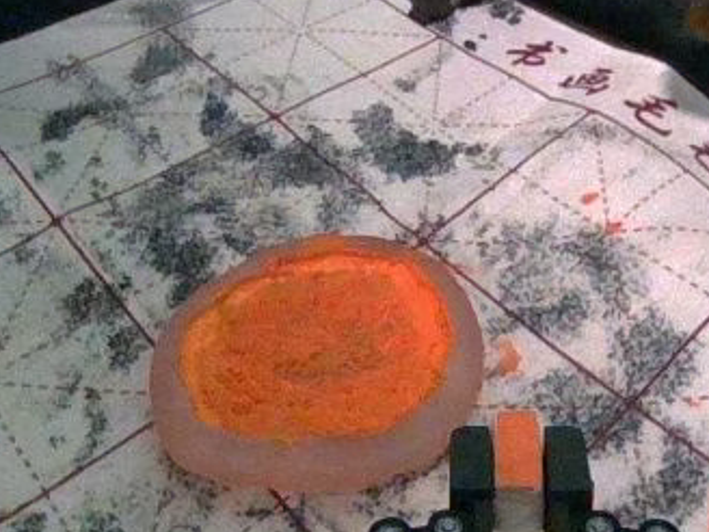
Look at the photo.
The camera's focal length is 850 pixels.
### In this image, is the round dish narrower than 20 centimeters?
Yes.

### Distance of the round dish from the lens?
~24.4 centimeters.

